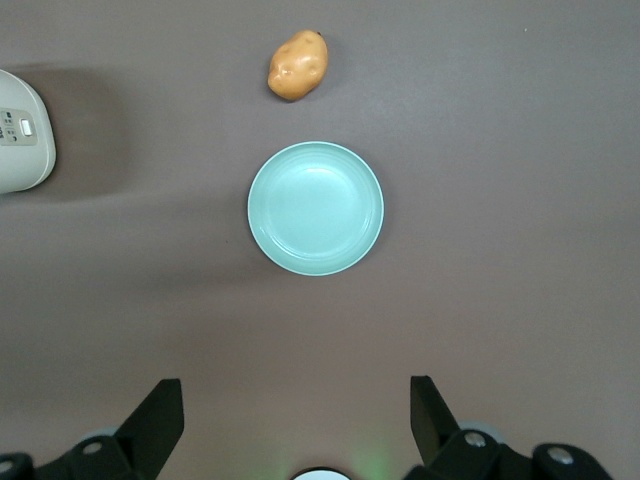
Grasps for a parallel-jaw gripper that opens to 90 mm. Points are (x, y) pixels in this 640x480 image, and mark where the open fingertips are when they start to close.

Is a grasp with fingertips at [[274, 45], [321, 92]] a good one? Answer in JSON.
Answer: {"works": true}

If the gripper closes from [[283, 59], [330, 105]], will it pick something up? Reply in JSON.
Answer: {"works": false, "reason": "finger_hits_object"}

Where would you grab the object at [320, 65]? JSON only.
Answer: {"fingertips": [[278, 41], [318, 95]]}

